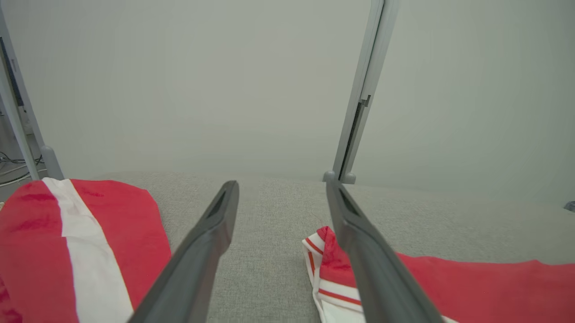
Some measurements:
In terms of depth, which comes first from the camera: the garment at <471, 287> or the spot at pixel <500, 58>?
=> the garment at <471, 287>
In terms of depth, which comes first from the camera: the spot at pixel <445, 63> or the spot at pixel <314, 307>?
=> the spot at pixel <314, 307>
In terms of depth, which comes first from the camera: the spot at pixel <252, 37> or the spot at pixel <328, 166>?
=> the spot at pixel <252, 37>
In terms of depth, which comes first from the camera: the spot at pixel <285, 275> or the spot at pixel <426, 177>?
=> the spot at pixel <285, 275>
